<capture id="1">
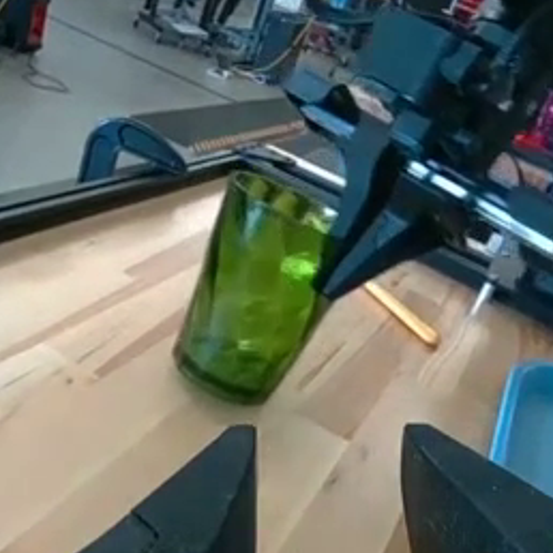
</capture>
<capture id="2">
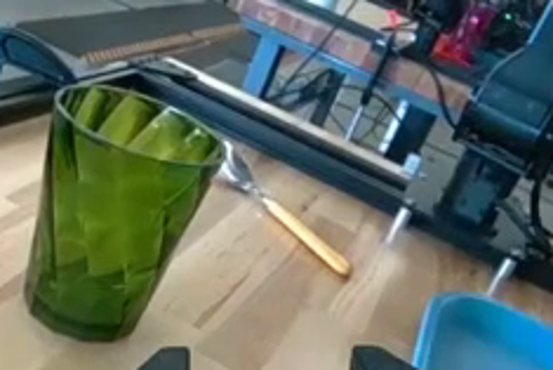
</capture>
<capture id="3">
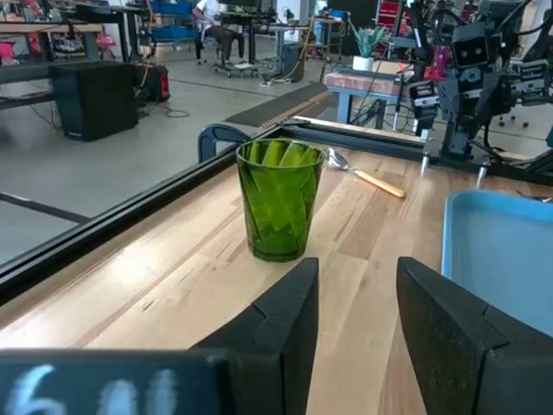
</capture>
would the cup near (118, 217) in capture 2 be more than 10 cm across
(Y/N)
N
